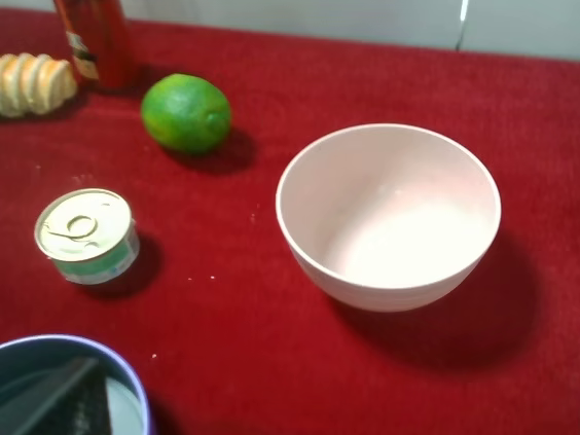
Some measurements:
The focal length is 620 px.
Operator: Align with the lime: left or right?
[A] right [B] left
Robot: B
Operator: Is the pale pink bowl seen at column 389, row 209 left or right of the robot hand?
[A] right [B] left
Robot: A
Operator: how far forward must the claw go to be level with the lime
[A] 405mm [B] 866mm [C] 189mm
Robot: A
Operator: How far forward, along the gripper's axis, is the pale pink bowl from the tips of the jaws?
[A] 355mm [B] 703mm
Robot: A
